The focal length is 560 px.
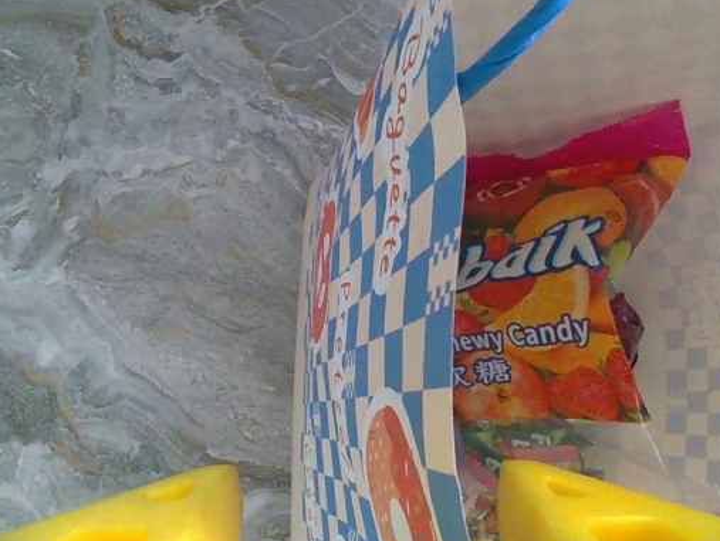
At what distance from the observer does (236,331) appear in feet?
1.112

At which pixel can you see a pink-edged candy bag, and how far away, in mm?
(565,283), 209 mm

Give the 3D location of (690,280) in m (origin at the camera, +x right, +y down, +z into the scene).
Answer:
(0.182, 0.006, 0.304)

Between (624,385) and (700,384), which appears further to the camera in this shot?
(700,384)

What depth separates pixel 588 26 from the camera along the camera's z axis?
20.3cm

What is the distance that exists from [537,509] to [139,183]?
324mm

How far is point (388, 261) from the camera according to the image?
130mm

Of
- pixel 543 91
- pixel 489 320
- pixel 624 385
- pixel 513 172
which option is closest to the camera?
pixel 624 385

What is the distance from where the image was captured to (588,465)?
227mm

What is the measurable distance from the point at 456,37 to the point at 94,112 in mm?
237

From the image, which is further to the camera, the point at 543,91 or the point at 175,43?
the point at 175,43

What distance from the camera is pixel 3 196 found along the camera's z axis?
317mm

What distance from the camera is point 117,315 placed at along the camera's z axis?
321mm

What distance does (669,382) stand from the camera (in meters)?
0.308

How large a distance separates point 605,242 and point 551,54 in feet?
0.253

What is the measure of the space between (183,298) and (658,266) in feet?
0.915

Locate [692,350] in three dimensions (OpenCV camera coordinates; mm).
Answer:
(181, 43, 301)

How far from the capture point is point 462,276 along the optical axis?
245 mm
